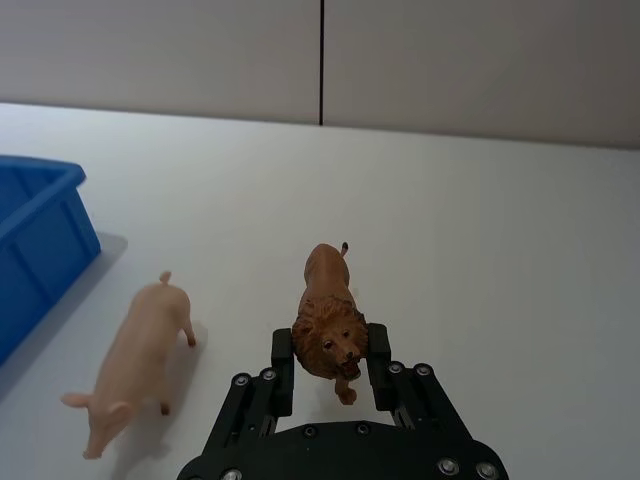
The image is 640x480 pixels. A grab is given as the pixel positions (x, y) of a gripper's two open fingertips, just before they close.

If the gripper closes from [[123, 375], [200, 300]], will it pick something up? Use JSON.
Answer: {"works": false, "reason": "finger_hits_object"}

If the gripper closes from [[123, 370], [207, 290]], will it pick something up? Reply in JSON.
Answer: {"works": false, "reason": "finger_hits_object"}

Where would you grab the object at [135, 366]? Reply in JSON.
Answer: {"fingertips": [[94, 363], [207, 377]]}

